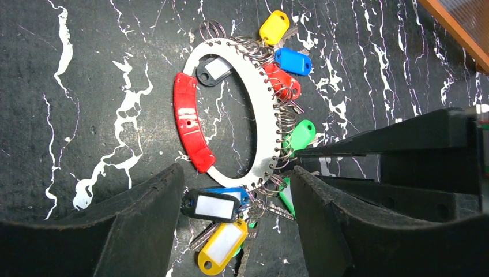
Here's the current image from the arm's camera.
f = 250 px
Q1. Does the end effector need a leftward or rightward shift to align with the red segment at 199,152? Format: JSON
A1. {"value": "left"}

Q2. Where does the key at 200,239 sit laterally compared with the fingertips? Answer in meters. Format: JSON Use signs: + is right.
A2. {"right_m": -0.028}

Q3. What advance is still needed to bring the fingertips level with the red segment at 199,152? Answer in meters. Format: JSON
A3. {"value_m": 0.038}

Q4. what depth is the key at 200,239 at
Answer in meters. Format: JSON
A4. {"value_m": 0.197}

